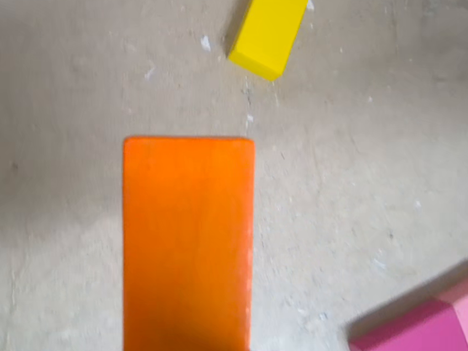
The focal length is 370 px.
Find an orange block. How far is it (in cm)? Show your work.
Position in the image: (186, 178)
Opposite edges: (123, 320), (248, 322)
Apparent size = sqrt((248 - 123)^2 + (322 - 320)^2) = 125 px
True size ≈ 2.7 cm
Distance from the camera = focal length * true size / apparent size = 370 * 2.7 / 125 = 8.0 cm
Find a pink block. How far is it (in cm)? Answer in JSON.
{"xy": [410, 348], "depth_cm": 19.9}
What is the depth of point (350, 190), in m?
0.220
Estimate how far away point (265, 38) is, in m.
0.204
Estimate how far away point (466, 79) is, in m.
0.243
